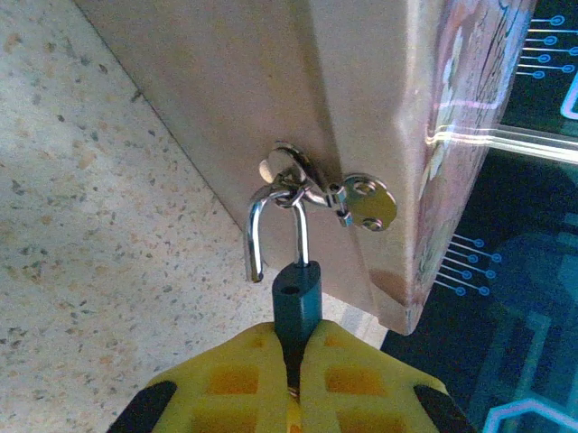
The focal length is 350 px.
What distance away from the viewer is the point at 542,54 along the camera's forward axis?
23.42 inches

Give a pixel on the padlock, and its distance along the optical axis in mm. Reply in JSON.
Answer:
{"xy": [298, 290], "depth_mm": 82}

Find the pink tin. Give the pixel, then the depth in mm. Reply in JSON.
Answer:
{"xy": [270, 81], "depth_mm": 68}

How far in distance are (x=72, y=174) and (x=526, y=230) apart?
0.814m

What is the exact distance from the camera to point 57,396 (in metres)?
0.118

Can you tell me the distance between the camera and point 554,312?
63.3 centimetres

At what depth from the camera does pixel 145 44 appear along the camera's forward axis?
0.083 meters

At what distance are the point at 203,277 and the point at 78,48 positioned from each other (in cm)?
10.3

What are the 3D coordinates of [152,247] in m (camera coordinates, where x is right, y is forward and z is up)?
(-0.051, 0.132, -0.012)

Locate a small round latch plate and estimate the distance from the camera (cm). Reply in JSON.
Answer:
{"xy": [370, 202], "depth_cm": 8.2}

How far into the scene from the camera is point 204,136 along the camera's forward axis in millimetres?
107

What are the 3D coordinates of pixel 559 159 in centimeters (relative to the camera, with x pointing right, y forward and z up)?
(56.7, 72.8, 11.9)

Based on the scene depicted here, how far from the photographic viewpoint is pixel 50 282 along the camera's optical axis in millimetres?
104

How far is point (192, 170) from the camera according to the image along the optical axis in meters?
0.137

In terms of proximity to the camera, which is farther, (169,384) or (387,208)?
(387,208)

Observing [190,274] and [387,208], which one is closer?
[387,208]

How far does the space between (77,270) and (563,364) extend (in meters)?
0.766

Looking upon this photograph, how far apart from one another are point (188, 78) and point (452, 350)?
0.730 metres

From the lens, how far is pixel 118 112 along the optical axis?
105 mm

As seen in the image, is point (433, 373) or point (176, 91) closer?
point (176, 91)

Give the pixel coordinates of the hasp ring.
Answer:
(287, 186)
